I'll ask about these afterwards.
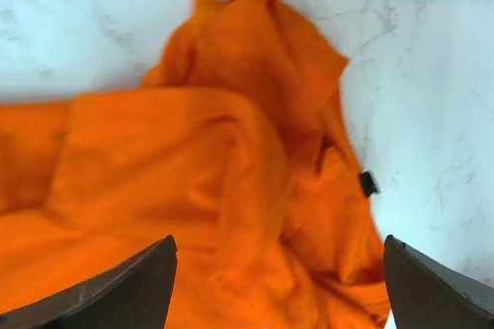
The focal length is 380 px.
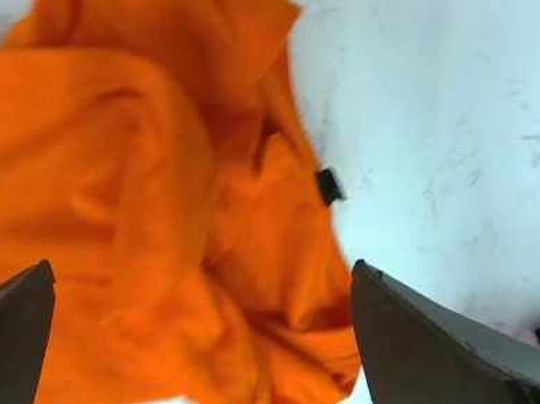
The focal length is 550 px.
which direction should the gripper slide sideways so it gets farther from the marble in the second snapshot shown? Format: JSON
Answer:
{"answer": "left"}
